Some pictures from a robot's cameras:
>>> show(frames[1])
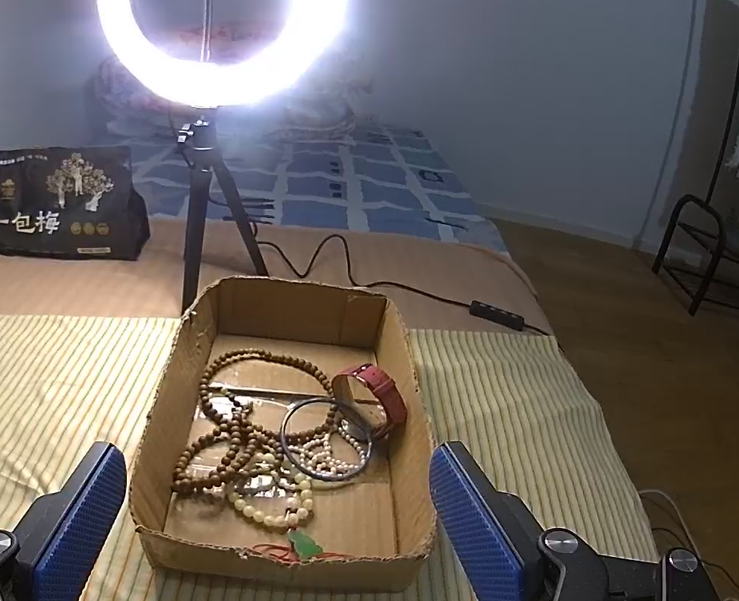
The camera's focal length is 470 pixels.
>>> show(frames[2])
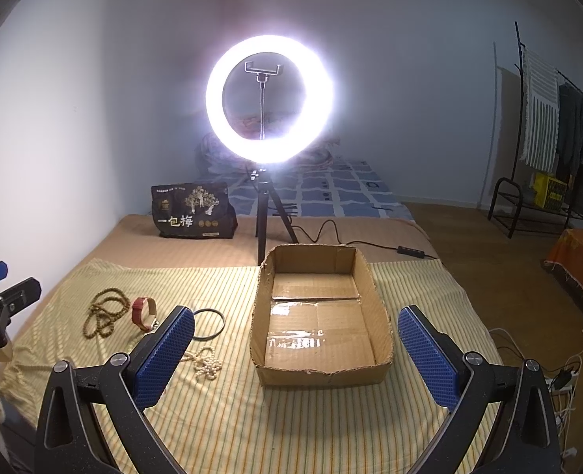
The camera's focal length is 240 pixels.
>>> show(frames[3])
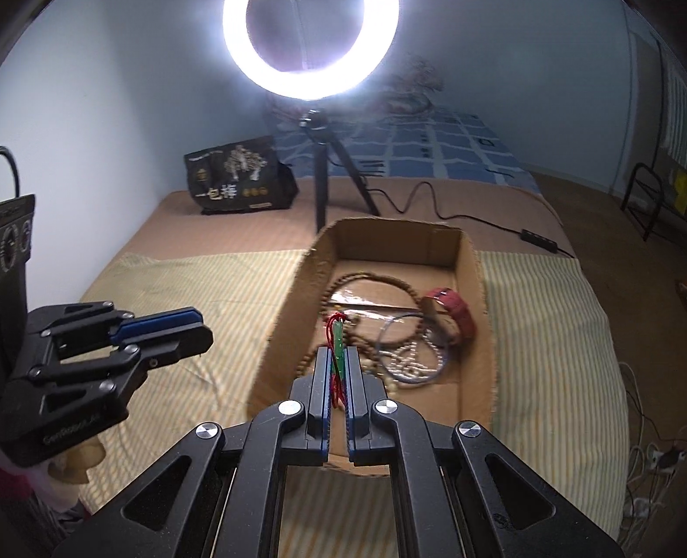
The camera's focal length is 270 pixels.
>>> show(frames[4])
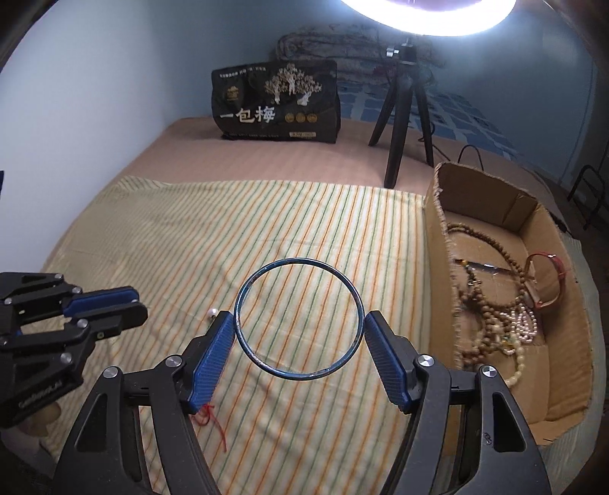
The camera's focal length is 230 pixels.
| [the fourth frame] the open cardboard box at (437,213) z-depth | 158 mm |
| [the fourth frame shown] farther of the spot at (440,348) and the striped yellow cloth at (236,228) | The striped yellow cloth at (236,228) |
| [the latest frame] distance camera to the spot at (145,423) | 121 mm |
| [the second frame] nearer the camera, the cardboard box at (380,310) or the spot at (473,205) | The cardboard box at (380,310) |
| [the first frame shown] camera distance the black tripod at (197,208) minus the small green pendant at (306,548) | 191 mm |
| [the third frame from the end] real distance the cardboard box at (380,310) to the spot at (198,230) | 486 mm |
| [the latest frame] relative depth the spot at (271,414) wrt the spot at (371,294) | -54 mm |
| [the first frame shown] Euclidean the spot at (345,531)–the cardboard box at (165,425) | 138 mm |
